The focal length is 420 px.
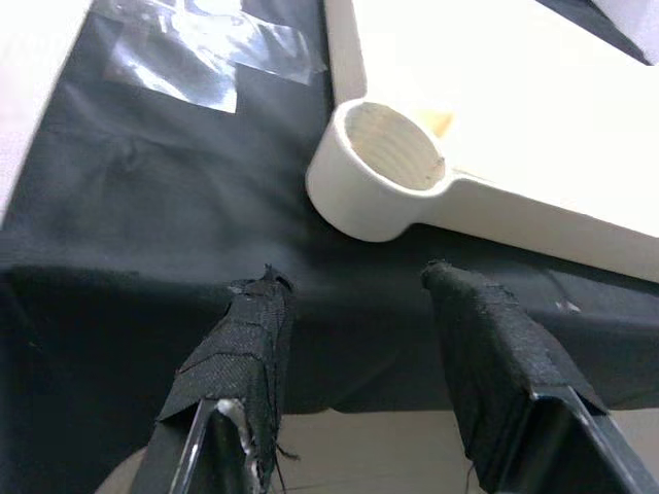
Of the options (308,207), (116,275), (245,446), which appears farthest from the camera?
(308,207)

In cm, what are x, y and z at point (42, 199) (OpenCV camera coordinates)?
(-8.9, -1.5, 12.6)

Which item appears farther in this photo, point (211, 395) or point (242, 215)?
point (242, 215)

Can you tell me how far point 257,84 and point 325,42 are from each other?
75mm

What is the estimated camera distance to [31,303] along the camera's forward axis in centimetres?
12.0

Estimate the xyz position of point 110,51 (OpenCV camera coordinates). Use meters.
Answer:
(-0.092, -0.080, 0.169)

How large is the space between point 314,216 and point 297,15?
14.8 cm

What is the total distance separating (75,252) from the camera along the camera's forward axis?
0.12 meters

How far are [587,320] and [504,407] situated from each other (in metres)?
0.18

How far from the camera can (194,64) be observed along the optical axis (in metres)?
0.18

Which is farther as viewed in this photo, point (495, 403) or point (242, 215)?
point (242, 215)

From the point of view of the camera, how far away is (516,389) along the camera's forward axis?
6.1 centimetres

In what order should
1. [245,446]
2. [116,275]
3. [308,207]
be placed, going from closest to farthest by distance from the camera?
[245,446] < [116,275] < [308,207]

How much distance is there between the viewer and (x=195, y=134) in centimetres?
16.0

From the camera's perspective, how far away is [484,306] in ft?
0.25

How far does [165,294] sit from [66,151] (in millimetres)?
61

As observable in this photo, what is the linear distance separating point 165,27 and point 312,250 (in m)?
0.13

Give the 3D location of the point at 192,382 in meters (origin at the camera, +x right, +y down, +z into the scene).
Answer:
(-0.022, 0.021, 0.065)

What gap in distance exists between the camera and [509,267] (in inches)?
8.05

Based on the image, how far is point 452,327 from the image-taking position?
0.280 ft

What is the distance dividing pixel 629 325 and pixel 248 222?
0.21 m

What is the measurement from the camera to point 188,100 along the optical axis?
0.17m

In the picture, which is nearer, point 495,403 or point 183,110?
point 495,403
